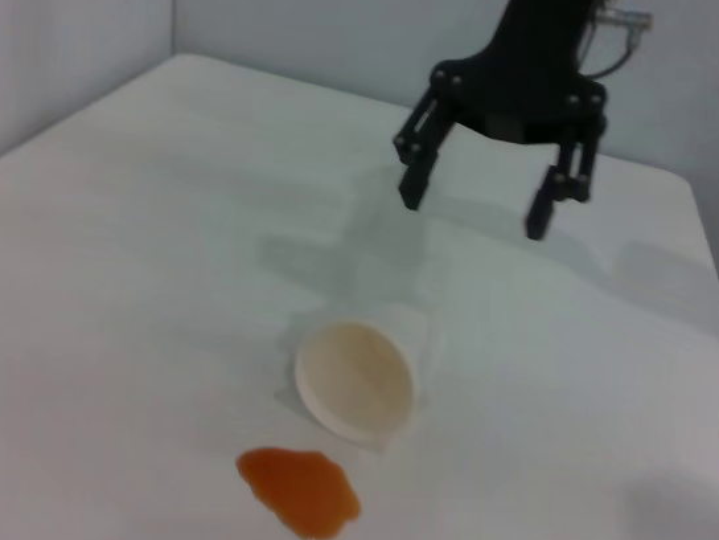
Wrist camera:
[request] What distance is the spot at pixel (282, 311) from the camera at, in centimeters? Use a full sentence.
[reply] The camera is separated from the spot at pixel (282, 311) by 53.9 centimeters.
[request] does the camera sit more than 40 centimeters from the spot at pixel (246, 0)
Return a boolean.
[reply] True
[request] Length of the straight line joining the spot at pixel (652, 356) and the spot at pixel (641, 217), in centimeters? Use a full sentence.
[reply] The segment joining the spot at pixel (652, 356) and the spot at pixel (641, 217) has a length of 23.5 centimeters.
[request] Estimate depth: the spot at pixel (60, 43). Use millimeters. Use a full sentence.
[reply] The camera sees the spot at pixel (60, 43) at a depth of 706 millimeters.
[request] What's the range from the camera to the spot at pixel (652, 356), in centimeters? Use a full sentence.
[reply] The depth of the spot at pixel (652, 356) is 57.6 centimeters.
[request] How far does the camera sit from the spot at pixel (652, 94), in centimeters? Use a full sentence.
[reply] In camera coordinates, the spot at pixel (652, 94) has a depth of 84.1 centimeters.
